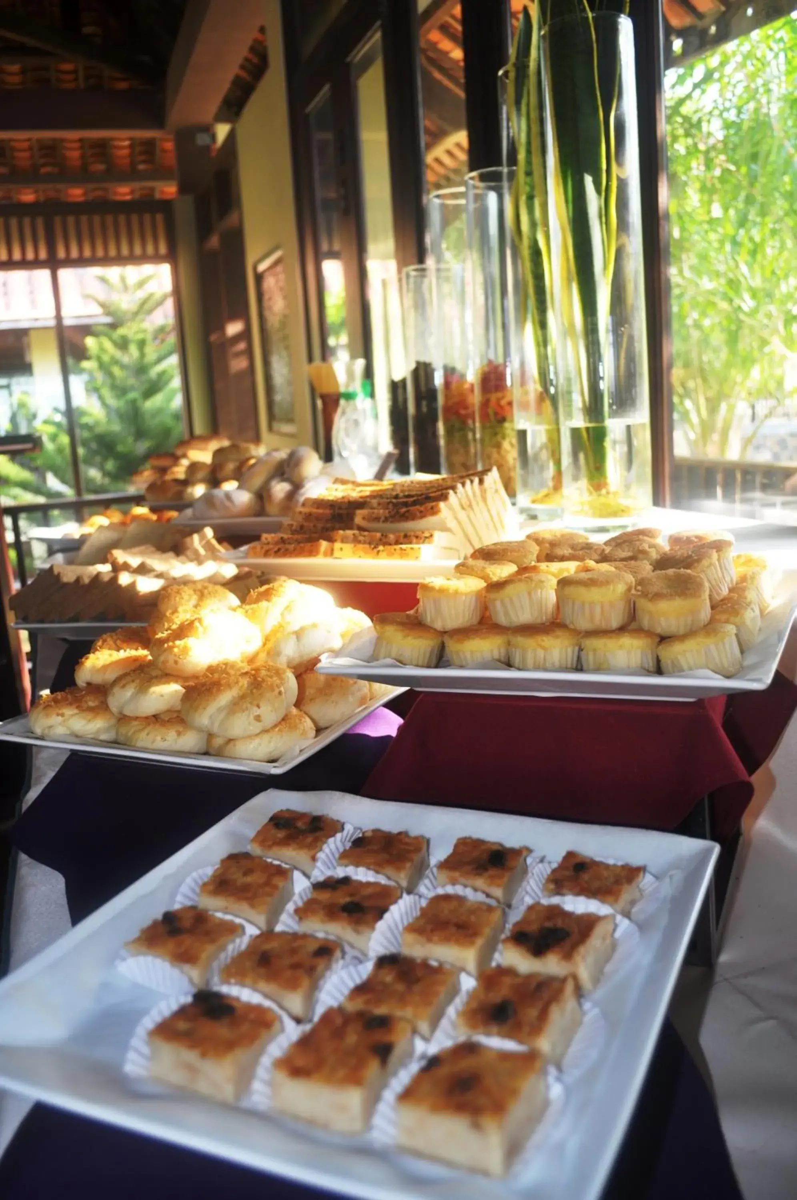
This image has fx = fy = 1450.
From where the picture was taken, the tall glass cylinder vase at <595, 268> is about 117.4 centimetres away.
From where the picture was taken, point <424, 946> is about 66.8 centimetres away.
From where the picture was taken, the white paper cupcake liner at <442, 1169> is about 58.1 centimetres away.
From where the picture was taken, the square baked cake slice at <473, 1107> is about 58.3 centimetres away.
